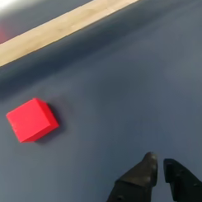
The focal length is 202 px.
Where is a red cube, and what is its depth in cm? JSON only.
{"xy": [31, 119], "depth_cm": 18.6}
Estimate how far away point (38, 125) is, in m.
0.186
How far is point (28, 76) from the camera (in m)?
0.227
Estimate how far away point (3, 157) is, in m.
0.206
